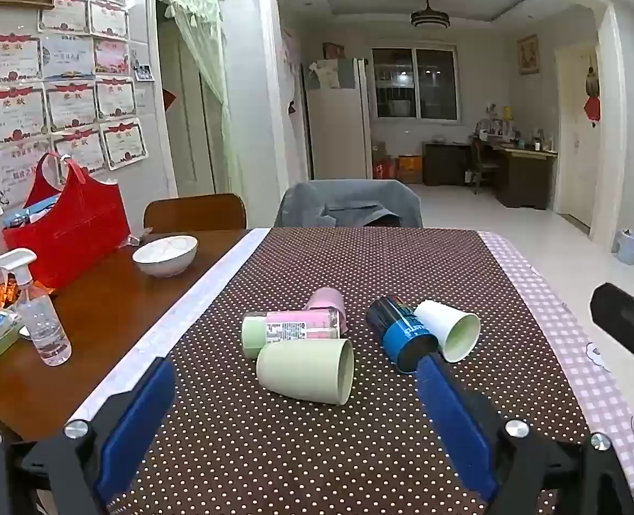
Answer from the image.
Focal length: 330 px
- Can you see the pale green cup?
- Yes
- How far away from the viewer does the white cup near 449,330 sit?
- About 40.0 centimeters
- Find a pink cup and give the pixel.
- 328,303
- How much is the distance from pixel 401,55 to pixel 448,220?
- About 295.6 centimeters
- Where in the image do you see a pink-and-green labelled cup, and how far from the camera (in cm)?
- 292,327, 42.9 centimeters
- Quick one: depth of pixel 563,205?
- About 328.2 centimeters
